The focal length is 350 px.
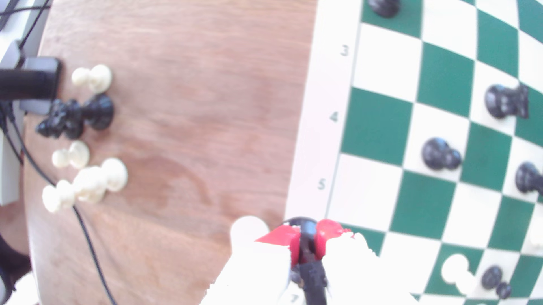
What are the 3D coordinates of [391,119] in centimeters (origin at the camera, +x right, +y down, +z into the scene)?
(5.8, -2.2, 18.3)

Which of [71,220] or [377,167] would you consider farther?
[71,220]

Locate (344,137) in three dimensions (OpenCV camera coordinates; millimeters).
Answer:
(32, -12, 187)

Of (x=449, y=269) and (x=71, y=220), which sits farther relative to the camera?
(x=71, y=220)

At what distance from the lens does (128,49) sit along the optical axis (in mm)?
193

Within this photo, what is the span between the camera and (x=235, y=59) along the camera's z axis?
0.188 metres

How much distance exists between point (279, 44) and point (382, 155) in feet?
0.274

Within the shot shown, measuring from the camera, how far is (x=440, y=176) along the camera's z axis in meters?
0.184

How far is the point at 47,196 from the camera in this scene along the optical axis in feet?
0.504

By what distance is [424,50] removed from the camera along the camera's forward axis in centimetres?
17.6

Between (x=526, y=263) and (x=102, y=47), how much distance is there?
0.340 m

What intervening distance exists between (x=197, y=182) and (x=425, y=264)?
147 mm

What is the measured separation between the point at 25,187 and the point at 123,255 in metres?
0.119

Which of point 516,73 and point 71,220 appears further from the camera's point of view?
point 71,220

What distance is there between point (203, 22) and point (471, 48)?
0.161 metres

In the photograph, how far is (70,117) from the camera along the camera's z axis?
162 millimetres

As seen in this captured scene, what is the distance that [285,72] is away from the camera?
0.186 metres

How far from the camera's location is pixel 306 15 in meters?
0.181

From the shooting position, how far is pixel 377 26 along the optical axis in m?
0.177

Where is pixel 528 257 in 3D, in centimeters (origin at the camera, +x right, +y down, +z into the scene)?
(17.9, 7.3, 18.3)

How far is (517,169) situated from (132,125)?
0.248m
